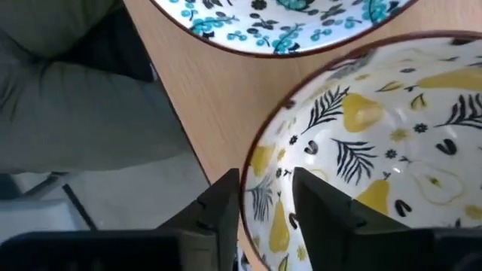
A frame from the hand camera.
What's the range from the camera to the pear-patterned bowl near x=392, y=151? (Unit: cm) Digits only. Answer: 13.1
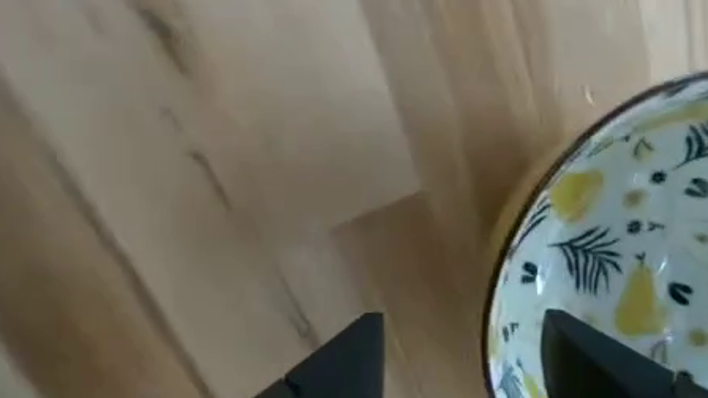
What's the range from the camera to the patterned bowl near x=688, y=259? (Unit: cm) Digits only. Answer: 17.2
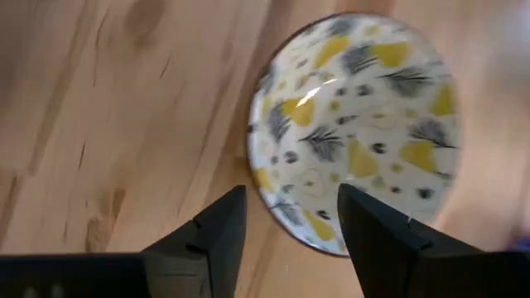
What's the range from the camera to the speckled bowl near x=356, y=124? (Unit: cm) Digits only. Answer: 18.9
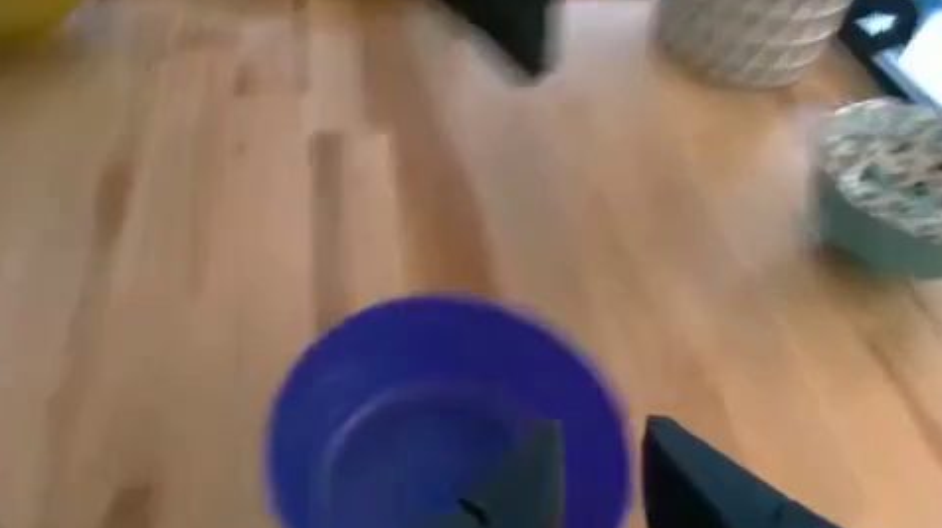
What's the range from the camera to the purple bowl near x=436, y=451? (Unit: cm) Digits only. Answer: 25.5
